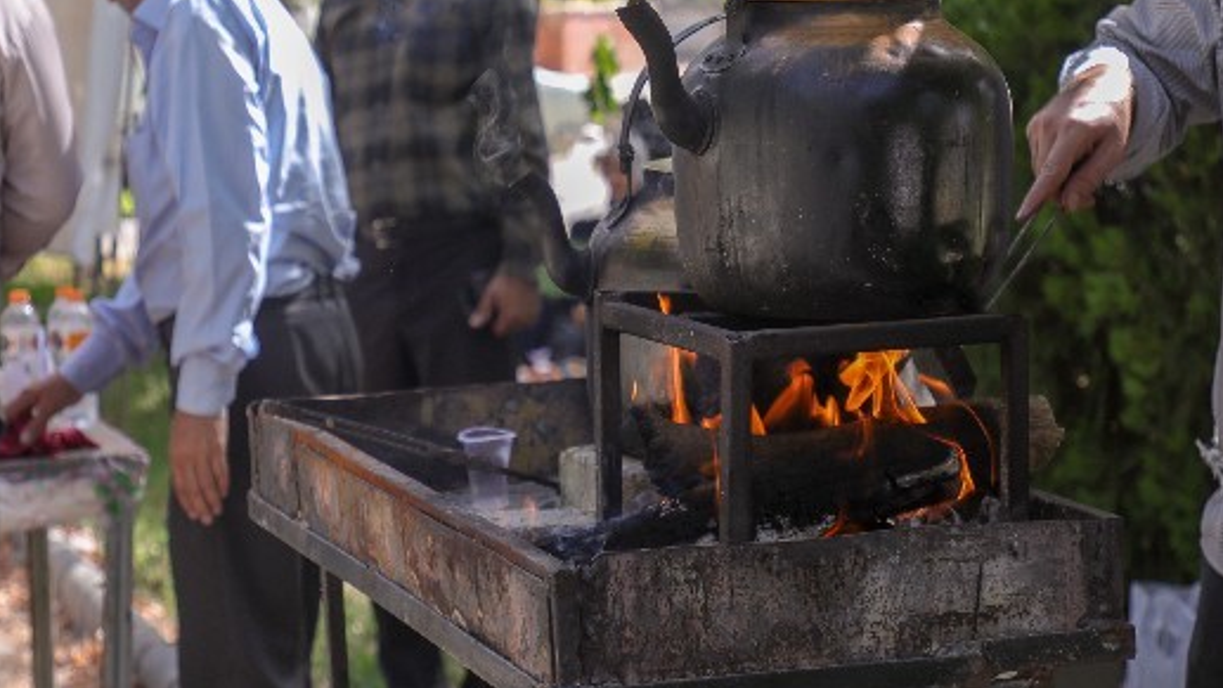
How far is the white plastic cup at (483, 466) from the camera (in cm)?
343.8
